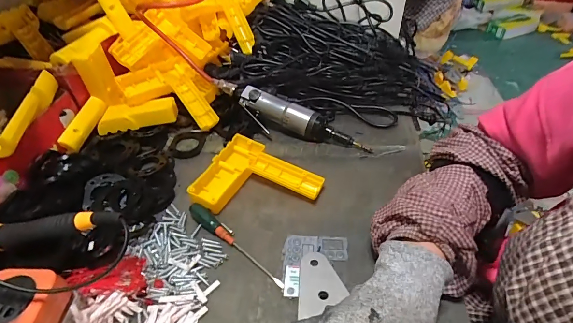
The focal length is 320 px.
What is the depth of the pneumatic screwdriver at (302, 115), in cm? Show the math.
Opposite edges: (217, 87), (373, 151)
Physical size parallel to the image plane ~ 26.1 cm
Size in the image = sqrt((373 - 217)**2 + (151 - 87)**2) = 169 px
Distance from the camera = focal length * physical size / size in the image = 320 * 26.1 / 169 = 49.4 cm
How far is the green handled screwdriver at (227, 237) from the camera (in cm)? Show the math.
Opposite edges: (189, 208), (283, 284)
Physical size parallel to the image plane ~ 13.6 cm
Size in the image = sqrt((283 - 189)**2 + (284 - 208)**2) = 121 px
Distance from the camera = focal length * physical size / size in the image = 320 * 13.6 / 121 = 36.0 cm
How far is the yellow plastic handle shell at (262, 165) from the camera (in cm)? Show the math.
Opposite edges: (187, 188), (323, 187)
Physical size parallel to the image plane ~ 18.3 cm
Size in the image = sqrt((323 - 187)**2 + (188 - 187)**2) = 136 px
Distance from the camera = focal length * physical size / size in the image = 320 * 18.3 / 136 = 43.1 cm
